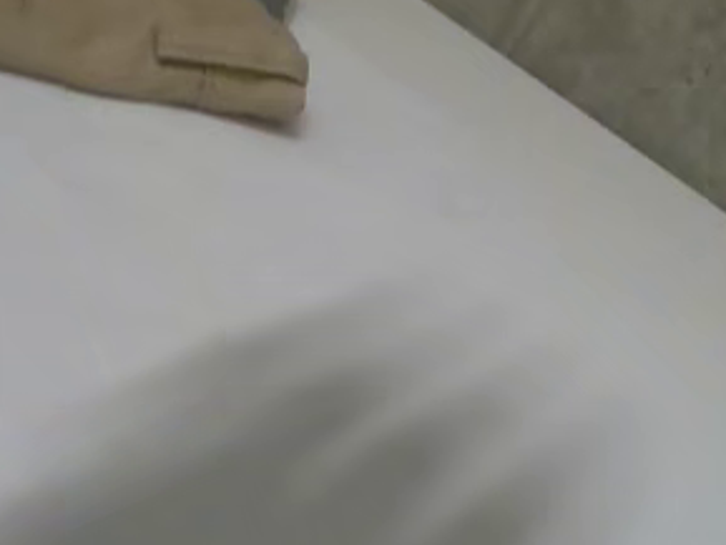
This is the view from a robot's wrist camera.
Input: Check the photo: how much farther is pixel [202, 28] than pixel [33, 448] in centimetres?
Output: 14.1
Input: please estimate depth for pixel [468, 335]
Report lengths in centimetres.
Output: 39.8
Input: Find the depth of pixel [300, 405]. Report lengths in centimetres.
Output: 33.6
